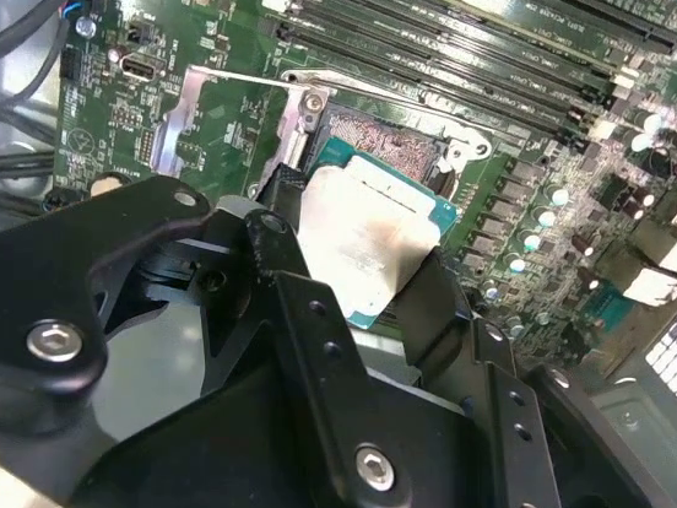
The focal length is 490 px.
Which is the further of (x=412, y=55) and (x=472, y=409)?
(x=412, y=55)

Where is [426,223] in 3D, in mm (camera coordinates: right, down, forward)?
(26, -9, 146)

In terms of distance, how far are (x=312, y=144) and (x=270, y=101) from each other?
2.7cm

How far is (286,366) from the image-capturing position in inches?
3.05

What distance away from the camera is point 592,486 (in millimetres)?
96

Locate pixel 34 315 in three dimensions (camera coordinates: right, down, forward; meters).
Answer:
(-0.040, 0.008, 0.062)

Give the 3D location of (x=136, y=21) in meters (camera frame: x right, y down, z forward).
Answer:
(-0.083, -0.095, 0.196)

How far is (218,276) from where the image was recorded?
0.11 meters

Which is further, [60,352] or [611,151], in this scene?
[611,151]

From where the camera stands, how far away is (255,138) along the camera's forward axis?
22.7 cm

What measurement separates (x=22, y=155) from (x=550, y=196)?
10.36 inches

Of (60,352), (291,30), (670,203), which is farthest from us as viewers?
(670,203)

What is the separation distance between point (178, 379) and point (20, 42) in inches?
5.57

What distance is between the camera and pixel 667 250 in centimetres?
23.3

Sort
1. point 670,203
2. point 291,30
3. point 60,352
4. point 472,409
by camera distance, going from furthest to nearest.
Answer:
point 670,203 → point 291,30 → point 472,409 → point 60,352

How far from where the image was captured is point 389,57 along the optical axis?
8.26 inches

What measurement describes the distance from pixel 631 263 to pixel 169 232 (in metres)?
0.23

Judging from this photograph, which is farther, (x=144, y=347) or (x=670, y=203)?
(x=670, y=203)

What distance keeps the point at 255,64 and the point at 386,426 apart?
0.598 feet

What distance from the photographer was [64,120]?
0.721ft

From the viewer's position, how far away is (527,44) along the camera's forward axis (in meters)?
0.21

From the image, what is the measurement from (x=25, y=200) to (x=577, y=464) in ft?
0.90

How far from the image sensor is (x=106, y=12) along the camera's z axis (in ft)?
0.65
